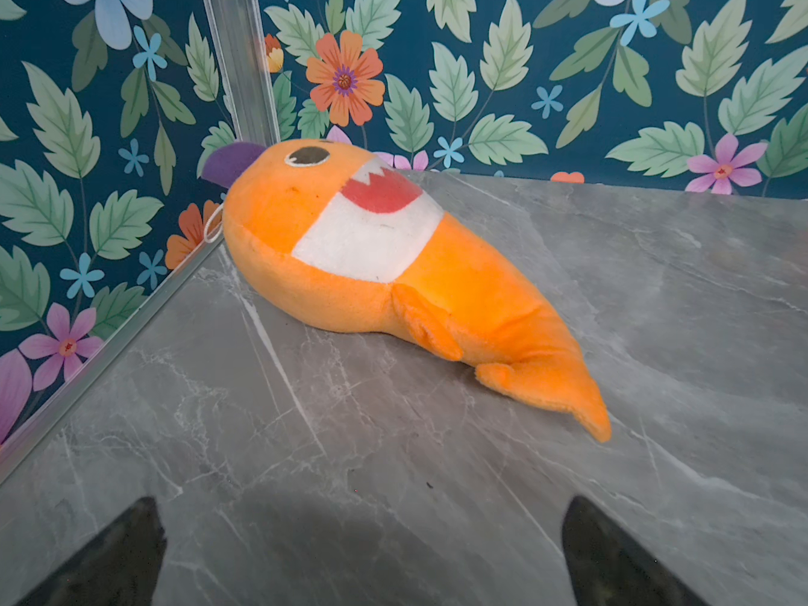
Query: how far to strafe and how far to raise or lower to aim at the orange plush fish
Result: 0.4 inches left / 0.6 inches up
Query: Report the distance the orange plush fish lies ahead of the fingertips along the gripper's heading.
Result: ~4.9 inches
